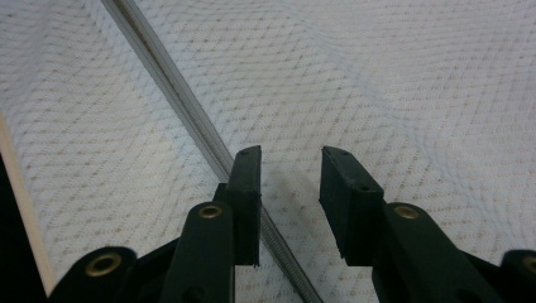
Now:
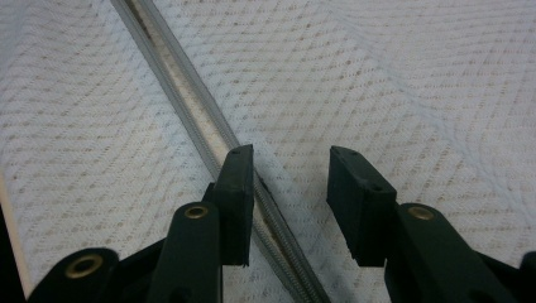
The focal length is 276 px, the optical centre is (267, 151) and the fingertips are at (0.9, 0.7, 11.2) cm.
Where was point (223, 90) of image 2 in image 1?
[215, 107]
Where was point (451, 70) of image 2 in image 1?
[422, 84]
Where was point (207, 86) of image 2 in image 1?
[201, 104]
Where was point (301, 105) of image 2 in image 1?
[287, 116]
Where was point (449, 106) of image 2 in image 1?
[419, 117]
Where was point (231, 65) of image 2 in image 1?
[223, 84]
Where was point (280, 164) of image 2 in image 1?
[267, 172]
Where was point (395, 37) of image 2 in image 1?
[372, 55]
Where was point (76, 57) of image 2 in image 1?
[84, 70]
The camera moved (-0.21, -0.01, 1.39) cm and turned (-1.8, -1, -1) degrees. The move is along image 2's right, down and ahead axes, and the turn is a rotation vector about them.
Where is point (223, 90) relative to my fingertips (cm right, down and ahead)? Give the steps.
Match in image 1: (215, 107)
Lens distortion: small
With the camera's turn undone = (215, 107) rotated by (1.8, 1, 1) degrees = (221, 97)
Disparity in y = 97 − 90 = 7 px, too small to triangulate
Depth by eye ≈ 12.7 cm
Right of the camera = (x − centre x) × depth / focal length = (223 − 267) × 12.7 / 276 = -2.0 cm
Down from the camera = (y − centre y) × depth / focal length = (90 − 151) × 12.7 / 276 = -2.8 cm
From the fingertips = (right, down, depth) − fingertips = (-2.0, -2.8, 12.7) − (0.9, 0.7, 11.2) = (-2.9, -3.5, 1.5) cm
Between the fingers? no
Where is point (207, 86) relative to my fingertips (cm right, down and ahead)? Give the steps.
Match in image 1: (201, 104)
Lens distortion: small
With the camera's turn undone = (201, 104) rotated by (1.8, 1, 1) degrees = (207, 94)
Disparity in y = 94 − 86 = 8 px, too small to triangulate
Depth by eye ≈ 12.8 cm
Right of the camera = (x − centre x) × depth / focal length = (207 − 267) × 12.8 / 276 = -2.8 cm
Down from the camera = (y − centre y) × depth / focal length = (86 − 151) × 12.8 / 276 = -3.0 cm
From the fingertips = (right, down, depth) − fingertips = (-2.8, -3.0, 12.8) − (0.9, 0.7, 11.2) = (-3.7, -3.7, 1.6) cm
Between the fingers? no
